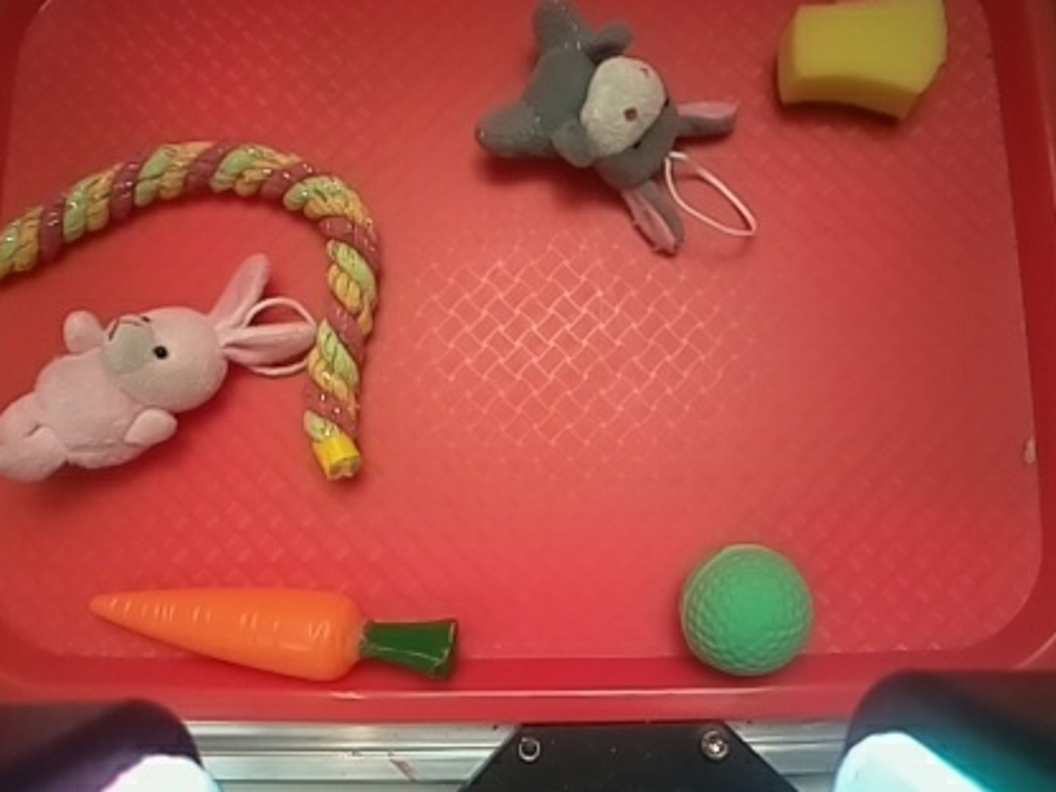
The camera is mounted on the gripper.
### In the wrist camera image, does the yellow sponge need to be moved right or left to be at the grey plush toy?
left

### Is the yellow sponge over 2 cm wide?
Yes.

